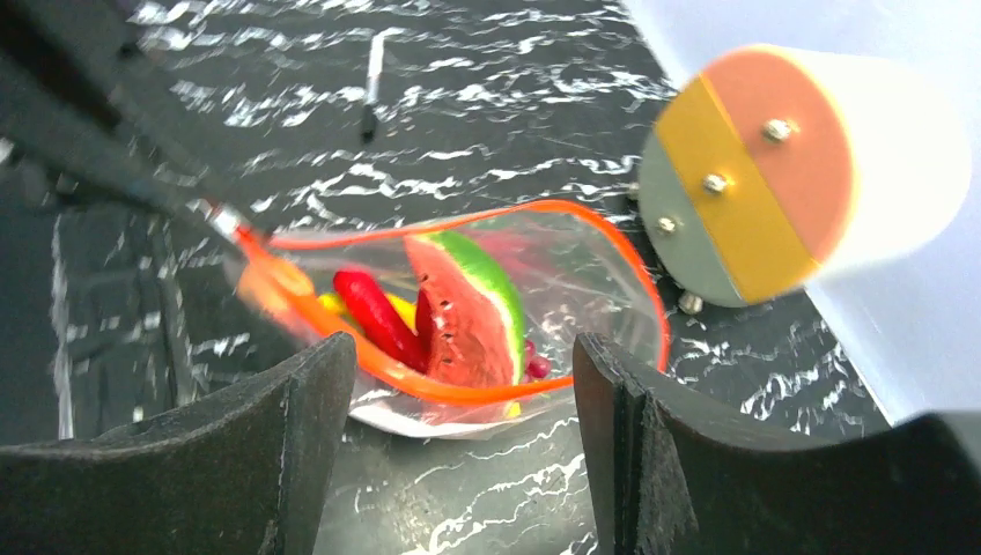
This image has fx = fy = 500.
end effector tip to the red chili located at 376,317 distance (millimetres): 131
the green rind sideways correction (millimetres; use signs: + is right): +5
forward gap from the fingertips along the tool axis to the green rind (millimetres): 91
